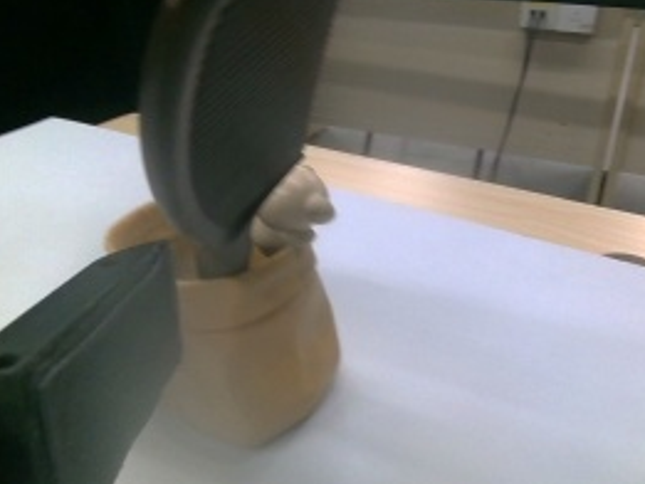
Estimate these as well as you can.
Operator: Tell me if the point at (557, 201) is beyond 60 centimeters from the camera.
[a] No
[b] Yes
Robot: a
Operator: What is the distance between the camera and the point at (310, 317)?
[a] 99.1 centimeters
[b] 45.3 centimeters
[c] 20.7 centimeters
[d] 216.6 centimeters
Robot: c
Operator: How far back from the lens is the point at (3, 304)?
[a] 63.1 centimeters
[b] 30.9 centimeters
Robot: b
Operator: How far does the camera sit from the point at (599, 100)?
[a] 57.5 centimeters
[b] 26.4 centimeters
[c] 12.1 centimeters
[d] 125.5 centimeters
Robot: d
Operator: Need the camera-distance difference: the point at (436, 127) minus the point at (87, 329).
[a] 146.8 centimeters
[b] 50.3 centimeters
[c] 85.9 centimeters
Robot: a
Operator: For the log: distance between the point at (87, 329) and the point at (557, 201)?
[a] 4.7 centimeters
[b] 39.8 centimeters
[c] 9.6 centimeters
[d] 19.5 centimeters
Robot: b
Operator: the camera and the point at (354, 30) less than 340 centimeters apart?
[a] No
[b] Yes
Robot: b
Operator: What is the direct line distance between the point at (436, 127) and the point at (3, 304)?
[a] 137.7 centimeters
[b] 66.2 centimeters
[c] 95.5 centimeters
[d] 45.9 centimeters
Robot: a
